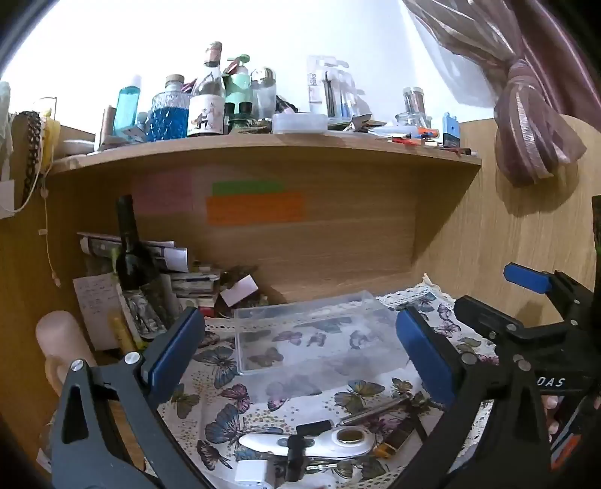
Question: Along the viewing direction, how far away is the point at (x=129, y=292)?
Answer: About 26.3 cm from the camera.

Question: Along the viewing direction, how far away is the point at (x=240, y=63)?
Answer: About 33.9 cm from the camera.

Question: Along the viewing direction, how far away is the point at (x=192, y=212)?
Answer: About 44.3 cm from the camera.

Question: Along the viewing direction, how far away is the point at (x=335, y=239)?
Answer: About 53.6 cm from the camera.

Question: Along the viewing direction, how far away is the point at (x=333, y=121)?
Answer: About 30.8 cm from the camera.

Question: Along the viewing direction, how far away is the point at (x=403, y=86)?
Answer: About 49.3 cm from the camera.

